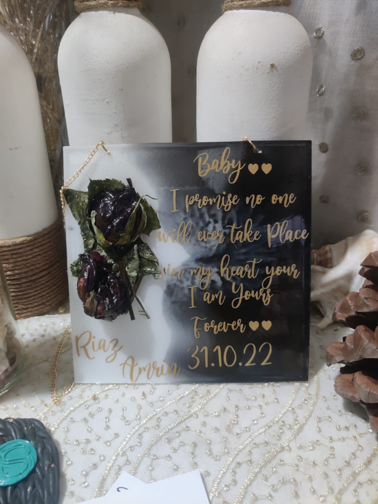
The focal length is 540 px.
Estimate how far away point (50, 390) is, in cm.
35.0
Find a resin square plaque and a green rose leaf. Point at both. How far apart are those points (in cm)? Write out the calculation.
Resin square plaque: pixel (203, 264), depth ≈ 34.8 cm
Green rose leaf: pixel (80, 214), depth ≈ 34.1 cm
Difference across the image ≈ 8.4 cm
Depth difference = 34.8 - 34.1 = 0.7 cm
Distance = √(difference across the image² + depth difference²) = √(8.4² + 0.7²) = 8.4 cm
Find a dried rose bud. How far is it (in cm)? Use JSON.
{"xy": [101, 288], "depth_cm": 33.3}
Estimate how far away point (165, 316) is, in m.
0.352
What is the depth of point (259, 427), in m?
0.323
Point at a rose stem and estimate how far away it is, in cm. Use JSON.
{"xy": [136, 296], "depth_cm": 34.9}
